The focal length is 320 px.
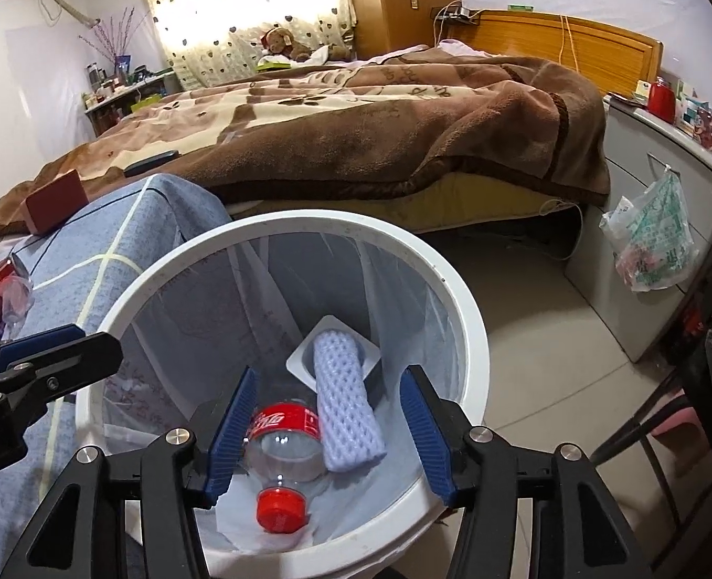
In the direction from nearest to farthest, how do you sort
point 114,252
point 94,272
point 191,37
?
point 94,272 < point 114,252 < point 191,37

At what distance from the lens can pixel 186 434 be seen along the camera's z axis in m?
0.070

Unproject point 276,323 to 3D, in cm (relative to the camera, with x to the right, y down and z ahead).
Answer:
(-7.1, 3.1, 28.5)

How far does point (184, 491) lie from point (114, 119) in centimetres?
273.8

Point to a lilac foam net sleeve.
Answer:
[345,407]

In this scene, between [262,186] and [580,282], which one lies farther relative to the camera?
[580,282]

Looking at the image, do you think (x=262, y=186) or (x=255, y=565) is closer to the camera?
(x=255, y=565)

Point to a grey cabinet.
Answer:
[668, 239]

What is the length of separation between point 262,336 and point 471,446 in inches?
9.30

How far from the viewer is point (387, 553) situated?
86 mm

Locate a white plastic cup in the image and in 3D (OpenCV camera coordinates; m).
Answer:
[303,359], at (-0.043, 0.058, 0.260)

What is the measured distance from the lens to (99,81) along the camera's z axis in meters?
1.485

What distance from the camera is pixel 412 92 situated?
2.444 feet

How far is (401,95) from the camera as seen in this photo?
2.486 feet

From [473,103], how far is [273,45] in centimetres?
206.7

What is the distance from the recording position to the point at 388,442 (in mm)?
197

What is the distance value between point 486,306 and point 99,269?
81.9 centimetres

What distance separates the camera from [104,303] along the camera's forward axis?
0.199 meters

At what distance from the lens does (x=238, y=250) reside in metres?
0.242

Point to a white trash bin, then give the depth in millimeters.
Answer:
(458, 292), 167 millimeters

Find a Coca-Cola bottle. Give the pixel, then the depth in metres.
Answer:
[284,449], 0.193 metres

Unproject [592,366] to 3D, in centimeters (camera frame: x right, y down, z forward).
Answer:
(60.1, 18.7, 63.9)
